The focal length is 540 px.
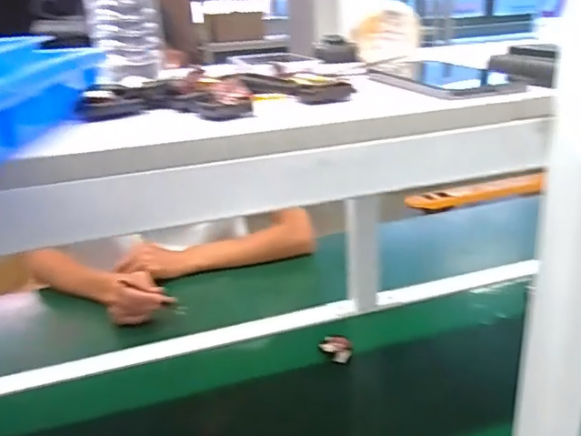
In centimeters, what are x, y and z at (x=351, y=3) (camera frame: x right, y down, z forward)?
(8.5, -29.1, 73.3)

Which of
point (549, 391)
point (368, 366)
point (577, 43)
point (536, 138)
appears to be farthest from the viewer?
point (368, 366)

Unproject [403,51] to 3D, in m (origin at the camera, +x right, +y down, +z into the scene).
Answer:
(0.119, -0.173, 0.558)

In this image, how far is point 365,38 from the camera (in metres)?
0.580

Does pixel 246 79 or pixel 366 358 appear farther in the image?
pixel 366 358

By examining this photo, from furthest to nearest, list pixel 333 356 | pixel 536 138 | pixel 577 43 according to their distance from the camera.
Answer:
pixel 333 356 > pixel 536 138 > pixel 577 43

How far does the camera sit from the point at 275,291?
1.115m

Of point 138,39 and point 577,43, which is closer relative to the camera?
point 577,43

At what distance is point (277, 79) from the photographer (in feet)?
1.402

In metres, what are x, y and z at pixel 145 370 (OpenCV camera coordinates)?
(-0.285, 0.303, 1.083)

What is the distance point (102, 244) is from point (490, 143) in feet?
2.776

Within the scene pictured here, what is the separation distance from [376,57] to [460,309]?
1.513 feet

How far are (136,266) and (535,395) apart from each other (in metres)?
0.721

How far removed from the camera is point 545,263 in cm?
41.9

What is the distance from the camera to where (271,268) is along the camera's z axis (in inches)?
43.25

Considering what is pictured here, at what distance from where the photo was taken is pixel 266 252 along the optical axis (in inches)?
42.49

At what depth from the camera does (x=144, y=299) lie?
2.813 feet

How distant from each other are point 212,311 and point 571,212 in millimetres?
821

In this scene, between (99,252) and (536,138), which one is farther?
(99,252)

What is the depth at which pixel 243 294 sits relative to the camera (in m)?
1.105

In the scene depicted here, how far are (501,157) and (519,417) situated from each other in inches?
10.10

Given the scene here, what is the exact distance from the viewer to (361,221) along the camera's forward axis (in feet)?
2.755

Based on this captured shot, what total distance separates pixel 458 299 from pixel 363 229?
196 mm
